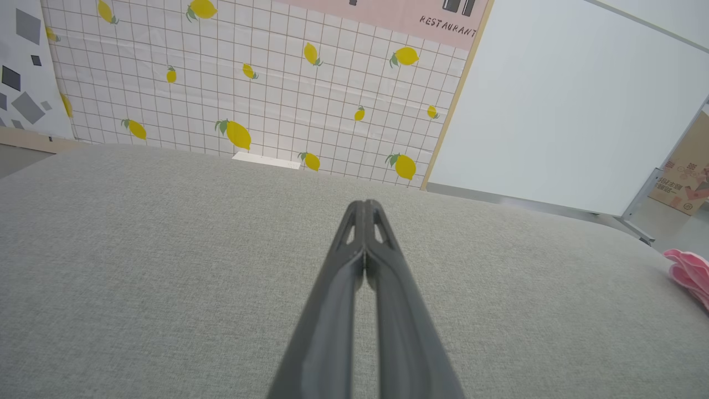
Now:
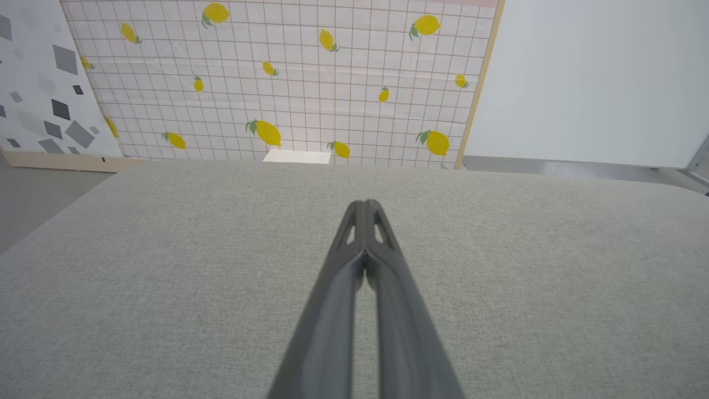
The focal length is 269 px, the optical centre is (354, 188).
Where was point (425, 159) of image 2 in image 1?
[392, 181]
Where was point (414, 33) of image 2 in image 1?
[394, 61]
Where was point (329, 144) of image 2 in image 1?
[300, 154]
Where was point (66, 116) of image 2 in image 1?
[16, 86]
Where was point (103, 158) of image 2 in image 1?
[50, 137]
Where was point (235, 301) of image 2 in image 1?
[185, 290]
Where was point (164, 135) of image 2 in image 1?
[124, 122]
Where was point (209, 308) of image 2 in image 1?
[155, 295]
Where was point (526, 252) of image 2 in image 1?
[477, 268]
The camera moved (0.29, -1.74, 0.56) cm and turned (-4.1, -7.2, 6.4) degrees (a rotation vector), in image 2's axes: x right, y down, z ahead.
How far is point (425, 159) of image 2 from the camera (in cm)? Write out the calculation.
Match in image 1: (392, 181)
Lens distortion: small
With the camera's turn undone = (392, 181) rotated by (4.1, 7.2, -6.4) degrees = (425, 155)
Shift in y = 155 - 159 = -4 px, too small to triangulate
Depth: about 96.4 cm
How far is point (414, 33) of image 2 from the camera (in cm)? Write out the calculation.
Match in image 1: (394, 61)
Lens distortion: small
With the camera's turn undone = (394, 61) rotated by (4.1, 7.2, -6.4) degrees = (415, 27)
Shift in y = 27 - 33 = -6 px, too small to triangulate
Depth: about 75.2 cm
